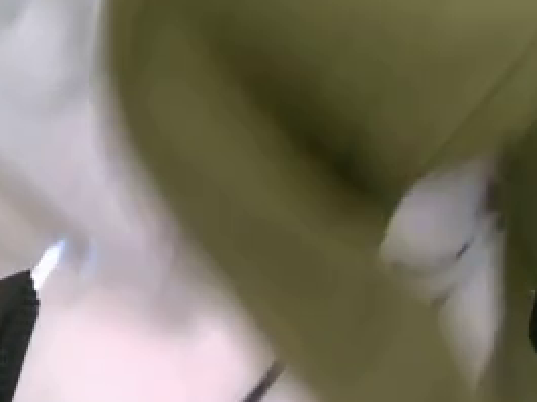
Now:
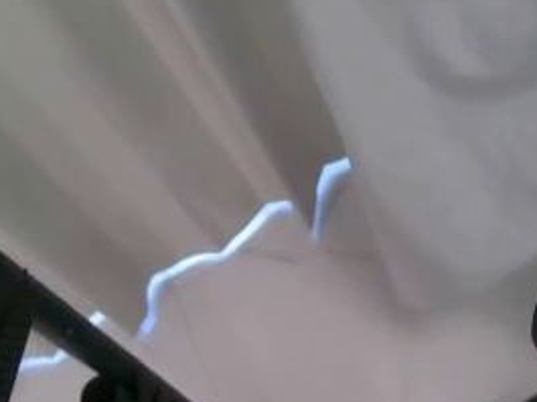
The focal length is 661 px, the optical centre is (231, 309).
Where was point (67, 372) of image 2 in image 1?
out of view
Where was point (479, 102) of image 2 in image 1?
[69, 96]
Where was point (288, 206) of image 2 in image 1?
[62, 248]
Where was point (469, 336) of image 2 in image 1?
[233, 314]
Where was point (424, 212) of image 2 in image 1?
[86, 195]
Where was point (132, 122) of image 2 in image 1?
out of view
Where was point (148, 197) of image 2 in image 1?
out of view
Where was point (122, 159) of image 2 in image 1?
out of view
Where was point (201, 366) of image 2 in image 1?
out of view
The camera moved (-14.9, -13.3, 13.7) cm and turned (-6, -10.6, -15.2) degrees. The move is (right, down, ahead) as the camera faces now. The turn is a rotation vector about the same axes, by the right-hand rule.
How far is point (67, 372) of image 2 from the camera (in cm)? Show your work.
In image 1: out of view, so can't triangulate
Depth by eye ≈ 143.4 cm
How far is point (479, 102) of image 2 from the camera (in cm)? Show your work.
In image 1: (69, 96)
Lens distortion: small
Corrected for the turn = (69, 96) rotated by (6, 10.6, 15.2) degrees = (260, 2)
Shift in x = 260 - 479 = -219 px
Pixels from centre = 260 - 231 = 29 px
Depth = (focal length · move right - pixels from centre · move ahead) / shift = (661 · (-14.9) - 29 · 13.7) / (-219) = (-9848.9 - 397.3) / (-219) = -10246.2 / (-219) = 46.8 cm
